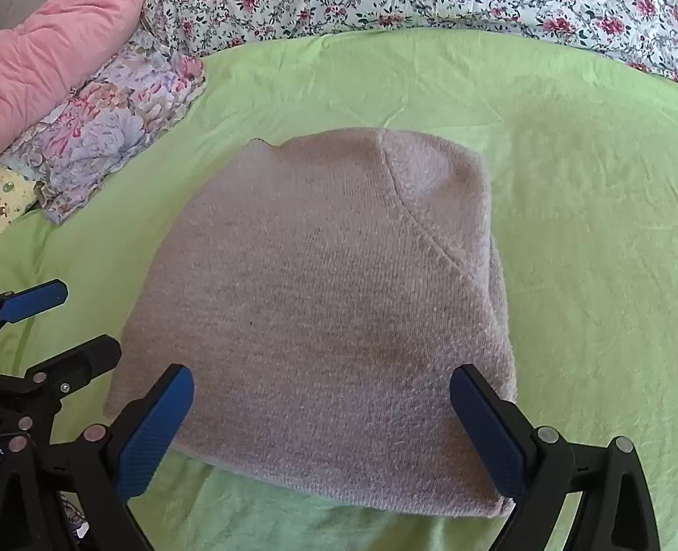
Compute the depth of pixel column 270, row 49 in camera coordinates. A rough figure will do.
48 cm
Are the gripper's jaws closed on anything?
No, they're open.
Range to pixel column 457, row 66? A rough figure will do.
37 cm
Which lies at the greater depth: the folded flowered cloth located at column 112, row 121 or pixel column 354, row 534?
the folded flowered cloth located at column 112, row 121
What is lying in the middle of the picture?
It's a folded knitted garment that looks like a sweater.
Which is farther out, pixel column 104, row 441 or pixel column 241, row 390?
pixel column 241, row 390
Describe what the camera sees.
A brownish knitted garment lies folded on a light green sheet. Floral fabric runs along the top, and pink and flowered bedding is bunched in the upper left corner. Black gripper parts with blue pads reach in from the bottom and left edges.
